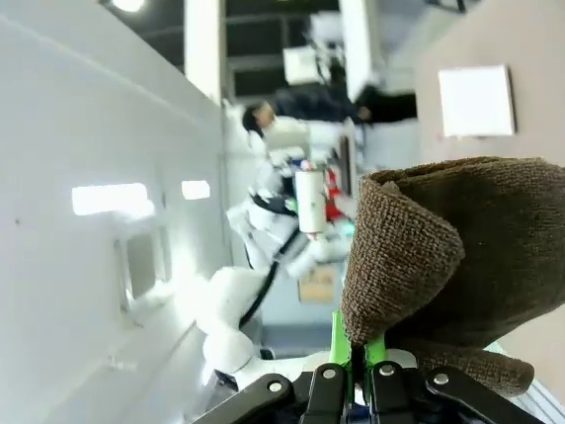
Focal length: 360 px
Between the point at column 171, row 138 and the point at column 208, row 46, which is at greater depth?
The point at column 208, row 46.
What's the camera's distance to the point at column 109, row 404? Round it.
2.1 m.
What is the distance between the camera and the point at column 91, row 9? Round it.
2.1 m.
